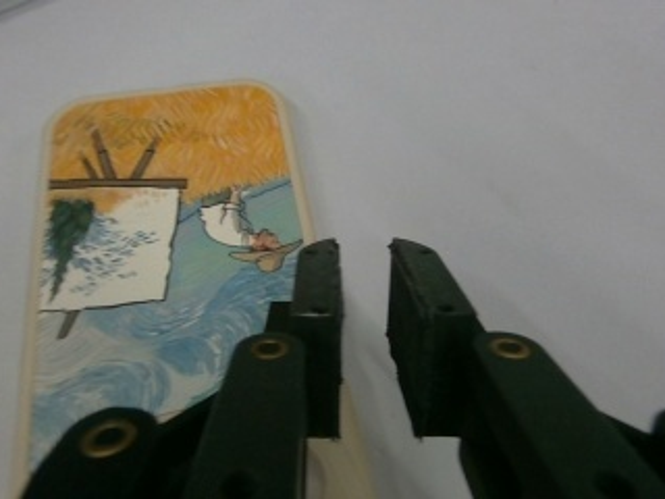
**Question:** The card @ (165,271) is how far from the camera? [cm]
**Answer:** 13.7 centimetres

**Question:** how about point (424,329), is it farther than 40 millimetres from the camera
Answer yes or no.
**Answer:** Yes

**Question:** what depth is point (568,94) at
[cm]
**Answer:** 18.1 centimetres

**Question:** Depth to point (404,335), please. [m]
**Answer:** 0.089 metres

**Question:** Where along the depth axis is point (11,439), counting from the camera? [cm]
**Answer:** 11.4 centimetres

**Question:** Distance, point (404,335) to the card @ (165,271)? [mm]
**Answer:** 81 millimetres

